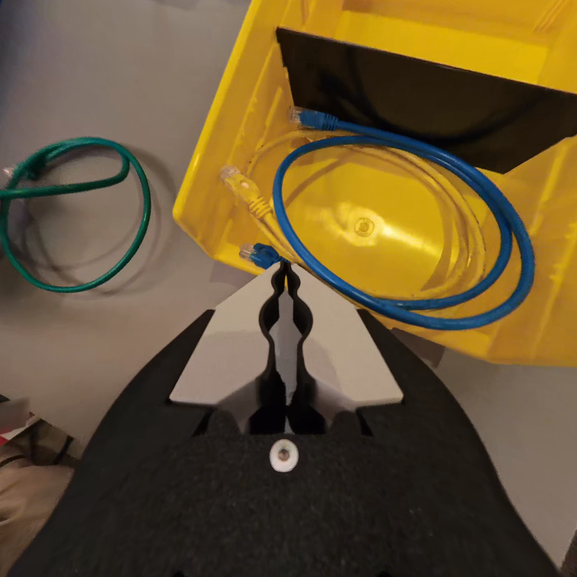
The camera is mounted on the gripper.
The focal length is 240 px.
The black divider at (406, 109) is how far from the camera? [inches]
7 inches.
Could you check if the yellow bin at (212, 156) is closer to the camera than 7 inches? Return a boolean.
True
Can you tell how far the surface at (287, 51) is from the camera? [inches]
6 inches.
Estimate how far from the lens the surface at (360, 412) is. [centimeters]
6 centimeters.
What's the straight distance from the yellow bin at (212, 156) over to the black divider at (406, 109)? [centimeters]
14 centimeters.
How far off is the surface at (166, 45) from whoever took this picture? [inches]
10 inches.
